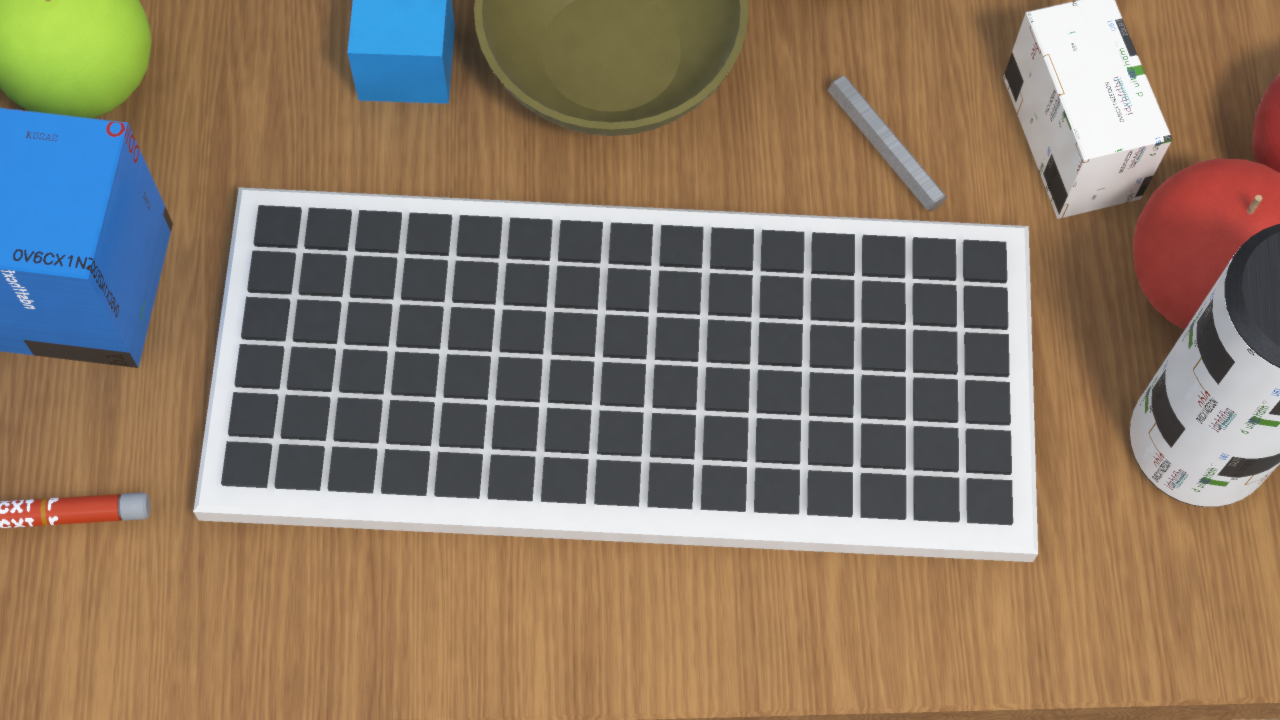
(1) What's the camera's distance to the box located at (1085, 106) in centimetres? Answer in a sentence.
Solution: The estimated depth of the box located at (1085, 106) from the camera is 74.6 cm.
(2) What distance separates the block located at (402, 50) from the camera in centimetres? Answer in a sentence.
Solution: Seen from the camera, the block located at (402, 50) lies at a depth of 76.7 cm.
(3) What's the distance from my viewpoint to the spot at (33, 148) in centimetres? Tell me briefly.
Solution: The depth at the spot at (33, 148) is 69.8 cm.
(4) Can you estimate how far the block located at (402, 50) is from the spot at (239, 396) in centimetres? Answer in a sentence.
Solution: The vector from the spot at (239, 396) to the block located at (402, 50) has a length of 14.6 cm.
(5) What's the range from the camera to the spot at (681, 116) in centimetres? Answer in a sentence.
Solution: Measured from the camera, the spot at (681, 116) is 76.6 cm away.
(6) Depth to the spot at (87, 126), please. Answer in centimetres. Answer in a sentence.
Solution: Looking through the camera, the spot at (87, 126) is about 70.2 cm away.
